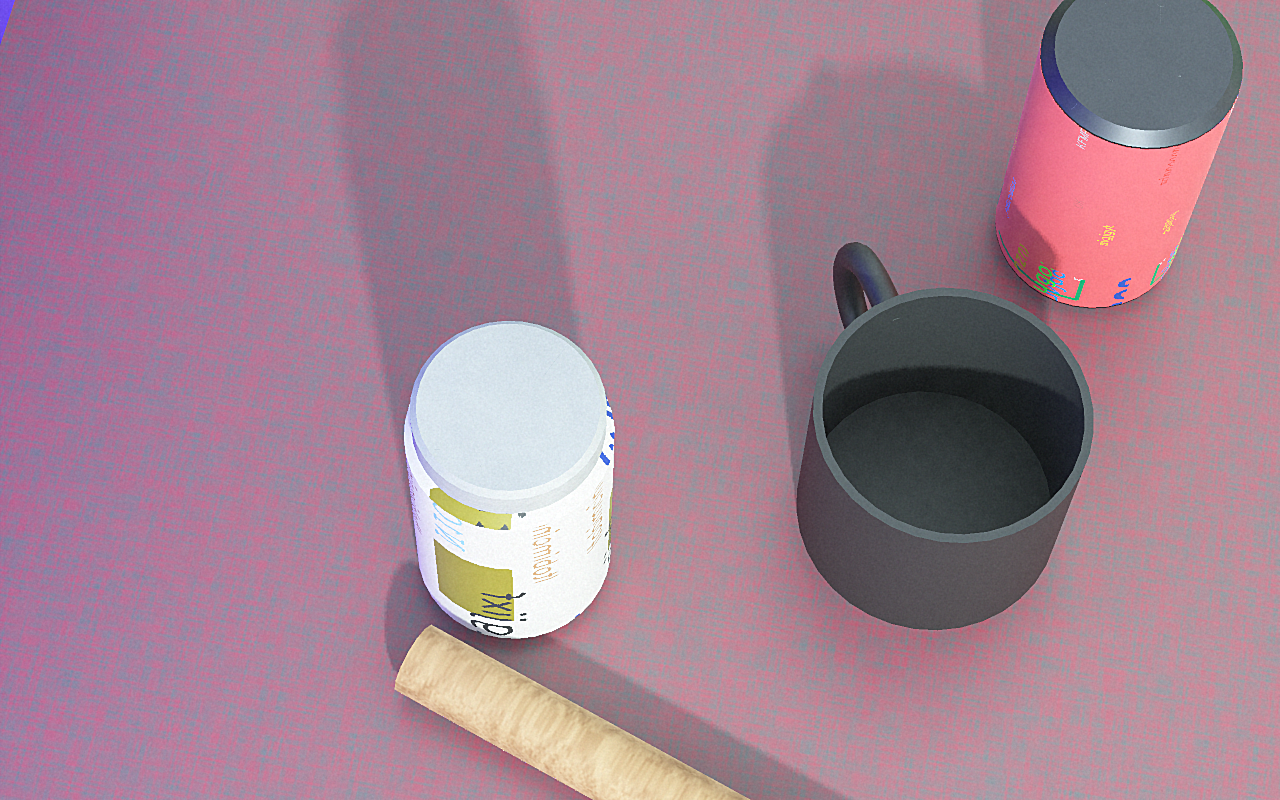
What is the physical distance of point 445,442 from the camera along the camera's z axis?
0.906 m

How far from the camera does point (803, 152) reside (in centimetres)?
109.0

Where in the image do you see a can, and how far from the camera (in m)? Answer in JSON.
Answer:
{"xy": [1115, 145], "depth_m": 0.960}

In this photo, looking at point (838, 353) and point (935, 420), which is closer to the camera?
point (838, 353)

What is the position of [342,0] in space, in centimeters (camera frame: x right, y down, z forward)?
(-11.1, -14.9, 111.3)

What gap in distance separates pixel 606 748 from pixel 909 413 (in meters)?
0.169

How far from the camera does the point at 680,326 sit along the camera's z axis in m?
1.059

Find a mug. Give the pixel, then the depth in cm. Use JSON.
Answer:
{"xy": [938, 449], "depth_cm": 103.6}

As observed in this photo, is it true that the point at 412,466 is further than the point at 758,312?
No

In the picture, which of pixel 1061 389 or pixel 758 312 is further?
pixel 758 312

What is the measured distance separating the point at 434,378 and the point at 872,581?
0.172 metres

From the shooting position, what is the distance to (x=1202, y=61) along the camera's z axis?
967mm

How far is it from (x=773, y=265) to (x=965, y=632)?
0.502ft

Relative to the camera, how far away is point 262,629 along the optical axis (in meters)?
1.007

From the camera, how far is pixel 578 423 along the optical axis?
0.910m

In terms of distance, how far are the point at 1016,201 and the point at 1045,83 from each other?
7.5cm

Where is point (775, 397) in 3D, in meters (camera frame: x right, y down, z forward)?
(0.048, -0.001, 1.048)

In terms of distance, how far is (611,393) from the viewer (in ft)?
3.435

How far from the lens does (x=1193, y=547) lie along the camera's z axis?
1027 millimetres
